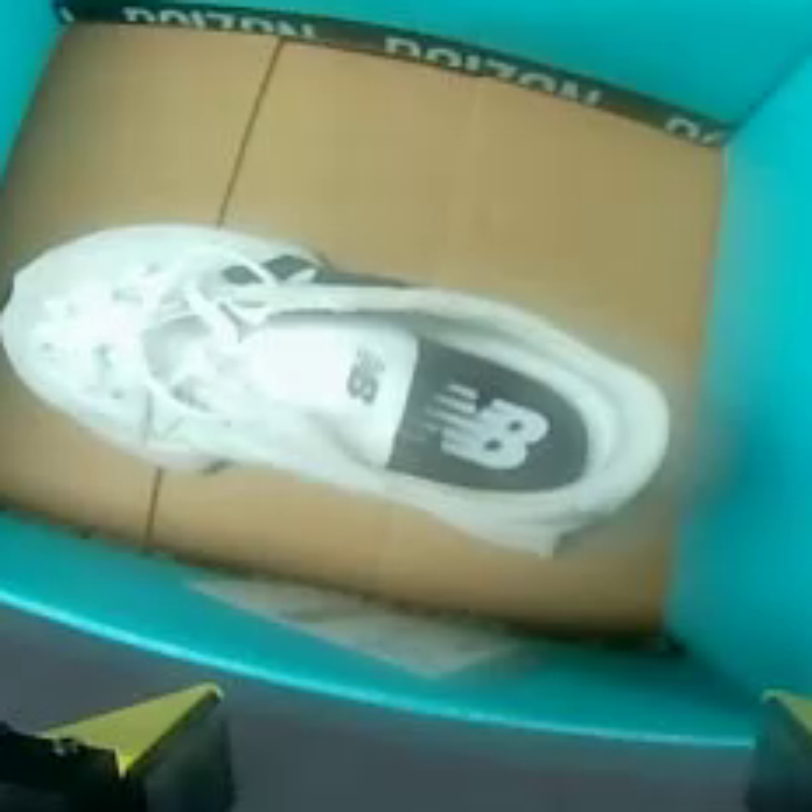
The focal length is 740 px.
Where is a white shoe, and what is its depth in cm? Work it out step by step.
Location: (201, 348)
Endpoints: (311, 479), (357, 277)
Size in the image = sqrt((357 - 311)^2 + (479 - 277)^2) = 207 px
True size: about 7.4 cm
Distance from the camera = focal length * true size / size in the image = 740 * 7.4 / 207 = 26.5 cm
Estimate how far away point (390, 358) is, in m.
0.260
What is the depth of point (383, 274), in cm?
35.0
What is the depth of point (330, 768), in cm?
33.3
